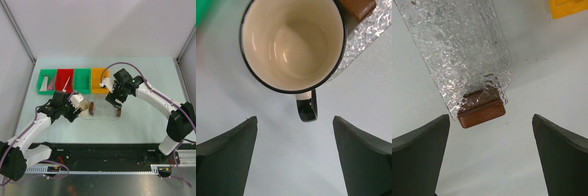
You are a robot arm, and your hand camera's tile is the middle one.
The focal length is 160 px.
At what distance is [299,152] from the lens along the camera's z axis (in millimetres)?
249

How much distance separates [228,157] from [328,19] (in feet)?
0.433

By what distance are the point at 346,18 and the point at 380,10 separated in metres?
0.097

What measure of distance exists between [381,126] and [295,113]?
12.4cm

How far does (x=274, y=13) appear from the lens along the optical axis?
151 millimetres

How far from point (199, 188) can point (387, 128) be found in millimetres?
231

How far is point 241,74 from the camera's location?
9.49 inches

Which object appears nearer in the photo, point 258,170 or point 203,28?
point 203,28

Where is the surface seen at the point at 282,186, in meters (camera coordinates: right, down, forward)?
(-0.019, 0.147, 0.264)

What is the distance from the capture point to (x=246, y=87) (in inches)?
9.57

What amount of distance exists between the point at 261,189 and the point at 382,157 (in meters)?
0.264

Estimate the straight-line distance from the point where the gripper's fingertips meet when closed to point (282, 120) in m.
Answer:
0.097

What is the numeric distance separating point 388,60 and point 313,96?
12.7cm

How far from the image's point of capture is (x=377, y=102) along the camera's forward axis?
0.713 feet

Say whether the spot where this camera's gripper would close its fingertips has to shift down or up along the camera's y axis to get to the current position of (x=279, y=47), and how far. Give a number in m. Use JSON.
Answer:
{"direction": "up", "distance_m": 0.081}

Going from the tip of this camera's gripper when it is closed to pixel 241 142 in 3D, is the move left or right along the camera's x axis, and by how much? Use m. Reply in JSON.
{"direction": "left", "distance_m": 0.036}

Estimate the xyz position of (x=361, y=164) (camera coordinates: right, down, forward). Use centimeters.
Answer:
(3.6, 3.5, 8.4)

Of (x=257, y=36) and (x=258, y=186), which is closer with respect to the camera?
(x=257, y=36)

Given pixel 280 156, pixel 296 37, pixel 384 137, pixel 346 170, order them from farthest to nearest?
pixel 280 156 → pixel 384 137 → pixel 296 37 → pixel 346 170

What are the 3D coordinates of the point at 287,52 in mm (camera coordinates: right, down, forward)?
(-9, -58, 207)

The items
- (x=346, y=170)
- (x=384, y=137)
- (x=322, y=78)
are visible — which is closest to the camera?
(x=346, y=170)

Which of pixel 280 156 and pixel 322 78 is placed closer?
pixel 322 78

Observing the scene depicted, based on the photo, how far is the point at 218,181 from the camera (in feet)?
0.252

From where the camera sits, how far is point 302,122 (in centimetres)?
23.9

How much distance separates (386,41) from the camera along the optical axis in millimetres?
202

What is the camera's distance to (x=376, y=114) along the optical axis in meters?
0.220

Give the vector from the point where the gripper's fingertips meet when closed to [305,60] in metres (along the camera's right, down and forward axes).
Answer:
(0.014, -0.068, 0.058)
